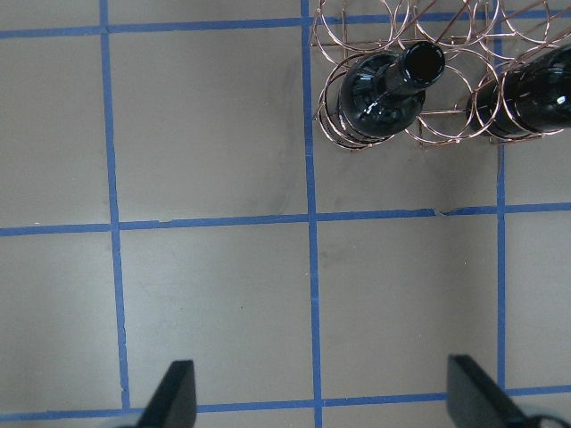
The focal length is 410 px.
The camera is separated from the spot at pixel x=27, y=308 by 51 cm.
Along the camera's viewing axis, the spot at pixel x=22, y=37 is 49 cm out.
Looking through the camera, the spot at pixel x=87, y=69 is about 50 cm away.
From where the picture was taken, the spot at pixel x=374, y=211 is about 51 cm away.
